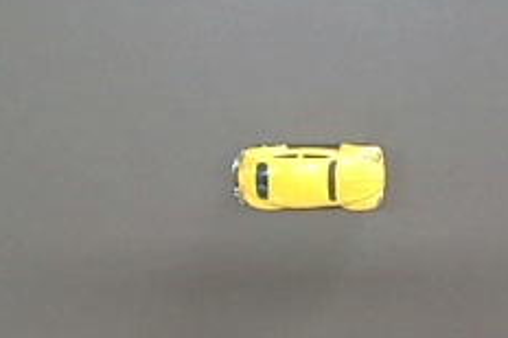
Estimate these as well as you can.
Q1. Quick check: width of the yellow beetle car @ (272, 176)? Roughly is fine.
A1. Roughly 2 inches

